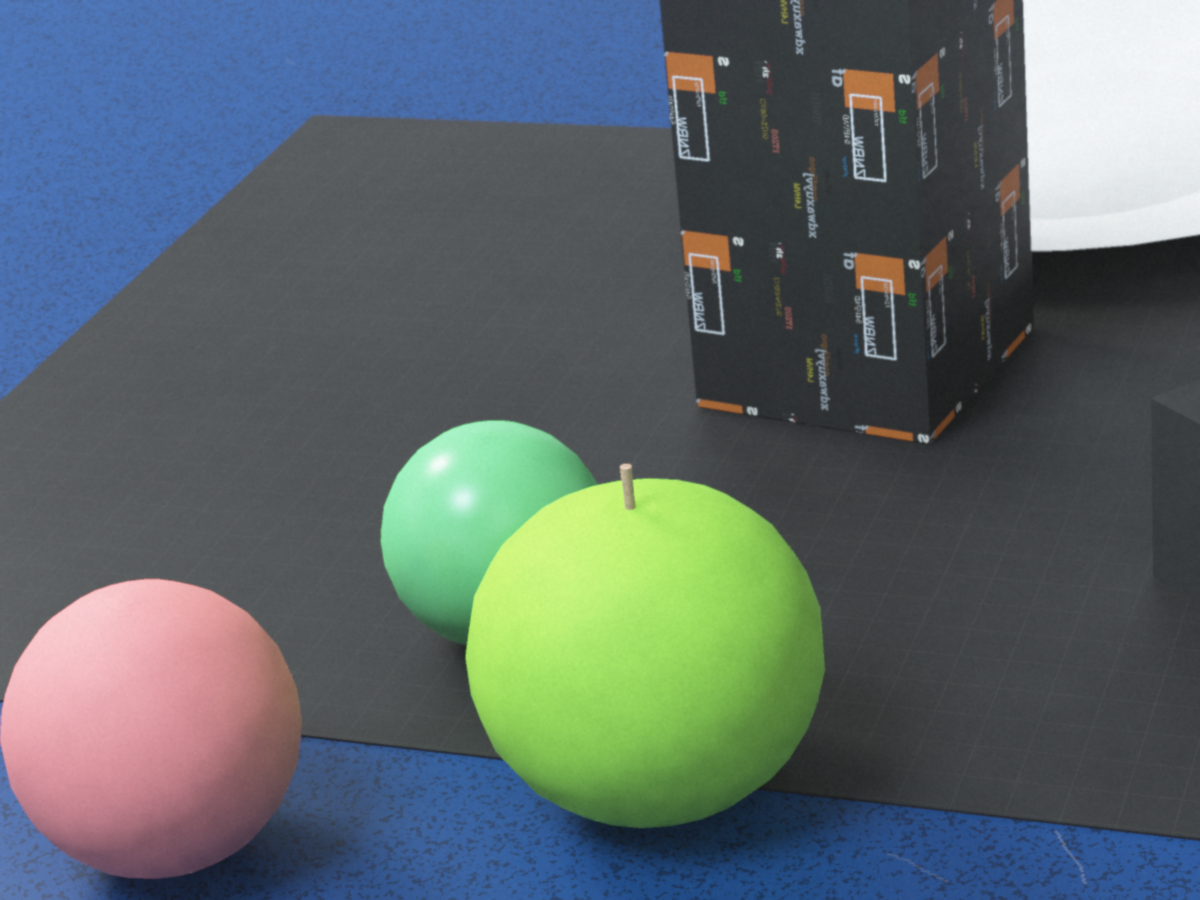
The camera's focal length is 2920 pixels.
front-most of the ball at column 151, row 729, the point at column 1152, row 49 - the ball at column 151, row 729
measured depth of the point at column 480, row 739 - 70 cm
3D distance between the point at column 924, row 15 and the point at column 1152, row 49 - 30 cm
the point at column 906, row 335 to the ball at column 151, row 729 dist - 26 cm
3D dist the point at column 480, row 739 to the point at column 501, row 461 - 7 cm
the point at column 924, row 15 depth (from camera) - 76 cm
